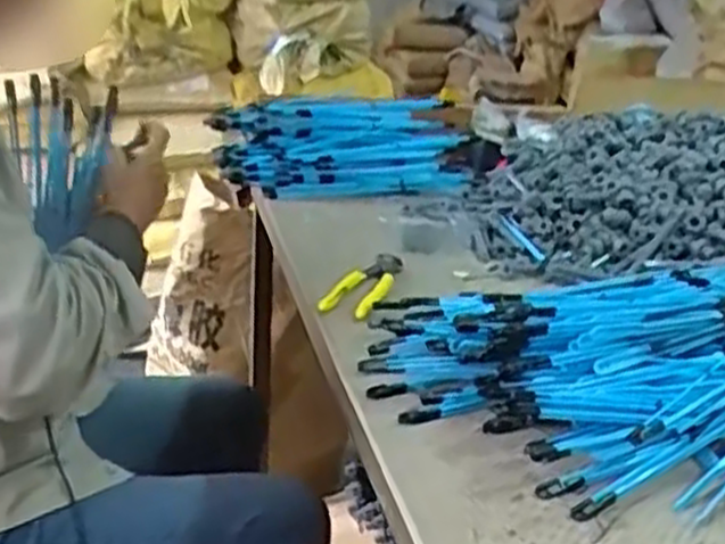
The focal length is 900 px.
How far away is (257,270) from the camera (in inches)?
58.52

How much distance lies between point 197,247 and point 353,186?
0.386 meters

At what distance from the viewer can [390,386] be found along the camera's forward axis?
27.57 inches

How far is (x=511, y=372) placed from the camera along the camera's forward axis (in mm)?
658

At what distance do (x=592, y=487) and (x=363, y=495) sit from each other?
924 mm

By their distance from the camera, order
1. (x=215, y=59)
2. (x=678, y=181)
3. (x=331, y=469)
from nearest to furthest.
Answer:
1. (x=678, y=181)
2. (x=331, y=469)
3. (x=215, y=59)

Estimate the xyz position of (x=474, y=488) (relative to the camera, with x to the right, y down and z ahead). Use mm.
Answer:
(72, 141, 586)

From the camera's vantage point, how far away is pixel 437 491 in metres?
0.584

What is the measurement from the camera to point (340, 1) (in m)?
2.067

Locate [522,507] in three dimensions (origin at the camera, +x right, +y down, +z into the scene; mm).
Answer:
(102, 149, 573)

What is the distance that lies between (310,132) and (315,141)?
0.046 metres

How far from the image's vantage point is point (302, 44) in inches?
82.59

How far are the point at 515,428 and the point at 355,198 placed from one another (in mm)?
628

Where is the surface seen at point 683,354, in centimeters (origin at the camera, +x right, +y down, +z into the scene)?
(24.6, 6.3, 68.8)

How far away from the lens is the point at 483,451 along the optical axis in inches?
24.90

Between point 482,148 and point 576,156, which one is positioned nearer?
point 576,156

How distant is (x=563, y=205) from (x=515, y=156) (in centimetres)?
21.3

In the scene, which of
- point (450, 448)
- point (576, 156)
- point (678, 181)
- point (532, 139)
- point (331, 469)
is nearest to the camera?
point (450, 448)

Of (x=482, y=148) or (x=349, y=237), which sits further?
(x=482, y=148)

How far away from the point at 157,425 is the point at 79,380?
0.375 metres

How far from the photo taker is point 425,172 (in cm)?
123.7

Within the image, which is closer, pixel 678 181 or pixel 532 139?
pixel 678 181

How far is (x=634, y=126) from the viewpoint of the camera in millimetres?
1225
